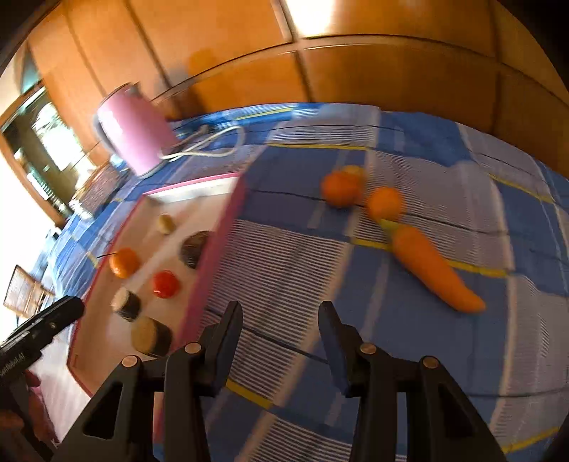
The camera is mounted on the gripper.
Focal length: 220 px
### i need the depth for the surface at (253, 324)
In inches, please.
6.6 inches

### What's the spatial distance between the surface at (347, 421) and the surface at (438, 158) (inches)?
12.3 inches

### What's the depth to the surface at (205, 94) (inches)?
17.1 inches

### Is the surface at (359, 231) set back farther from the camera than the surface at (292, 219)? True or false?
False

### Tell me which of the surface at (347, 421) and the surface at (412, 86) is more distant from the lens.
The surface at (412, 86)

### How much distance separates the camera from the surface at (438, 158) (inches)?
8.7 inches

